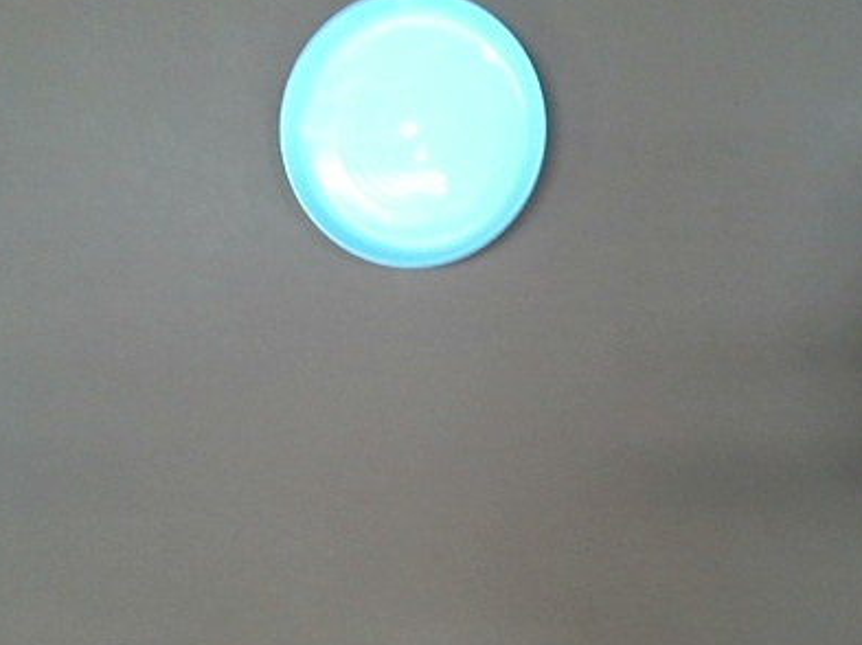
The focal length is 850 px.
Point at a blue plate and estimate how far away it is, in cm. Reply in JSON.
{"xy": [413, 119], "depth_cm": 59.5}
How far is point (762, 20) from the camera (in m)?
0.558
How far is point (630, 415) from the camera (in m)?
0.611
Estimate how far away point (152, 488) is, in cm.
67.1
